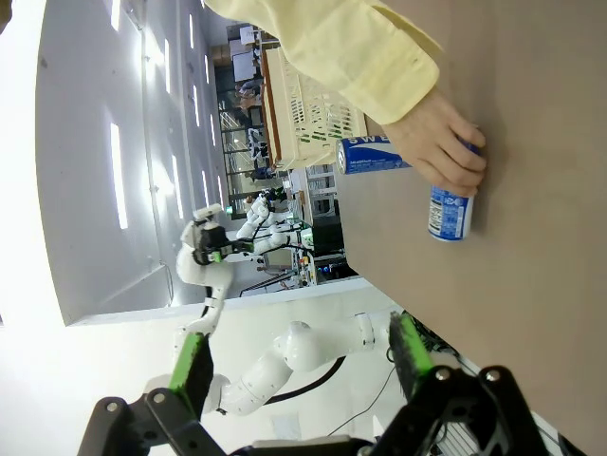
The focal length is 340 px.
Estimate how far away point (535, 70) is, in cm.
22.9
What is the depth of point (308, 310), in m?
1.828
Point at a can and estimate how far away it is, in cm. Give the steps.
Location: (363, 154)
Edges: (370, 136), (374, 170)
Apparent size = sqrt((374 - 370)^2 + (170 - 136)^2) = 34 px
Real size ≈ 5.0 cm
Depth = focal length * real size / apparent size = 340 * 5.0 / 34 = 50.0 cm
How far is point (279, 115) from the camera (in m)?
0.688
